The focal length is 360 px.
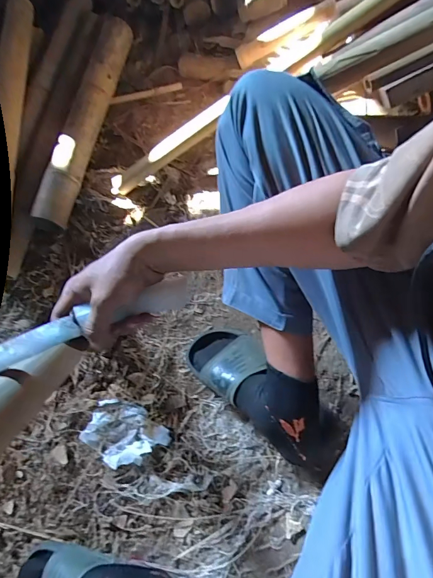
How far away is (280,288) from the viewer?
0.497 metres

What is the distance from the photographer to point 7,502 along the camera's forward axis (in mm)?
685

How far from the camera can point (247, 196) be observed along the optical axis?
48.4 cm

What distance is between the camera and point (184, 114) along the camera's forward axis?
0.976 metres

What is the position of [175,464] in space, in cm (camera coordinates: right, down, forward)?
(-7.4, 31.9, 65.9)

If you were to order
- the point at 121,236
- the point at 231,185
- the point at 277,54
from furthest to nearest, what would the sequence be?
the point at 277,54, the point at 121,236, the point at 231,185

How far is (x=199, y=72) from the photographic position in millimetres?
1036

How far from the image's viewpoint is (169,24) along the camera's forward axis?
3.950 feet

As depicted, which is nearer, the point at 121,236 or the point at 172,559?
the point at 172,559

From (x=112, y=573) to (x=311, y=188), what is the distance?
2.052 feet

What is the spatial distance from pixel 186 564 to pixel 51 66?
1271mm

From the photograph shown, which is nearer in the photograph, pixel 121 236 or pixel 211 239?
pixel 211 239

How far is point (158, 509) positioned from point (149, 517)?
0.021 meters

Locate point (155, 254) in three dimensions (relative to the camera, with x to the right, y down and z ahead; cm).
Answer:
(-6.4, -3.7, 38.1)

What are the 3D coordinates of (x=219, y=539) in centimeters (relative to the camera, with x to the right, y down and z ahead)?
(0.6, 42.0, 60.9)

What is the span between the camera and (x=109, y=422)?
0.677m

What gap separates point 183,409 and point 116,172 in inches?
23.80

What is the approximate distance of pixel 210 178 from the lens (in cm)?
84.0

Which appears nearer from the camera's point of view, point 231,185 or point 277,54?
point 231,185

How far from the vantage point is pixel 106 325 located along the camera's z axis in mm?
383

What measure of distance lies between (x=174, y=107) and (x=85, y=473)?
3.020 ft

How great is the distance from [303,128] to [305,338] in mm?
274

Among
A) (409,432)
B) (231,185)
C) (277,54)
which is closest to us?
(409,432)
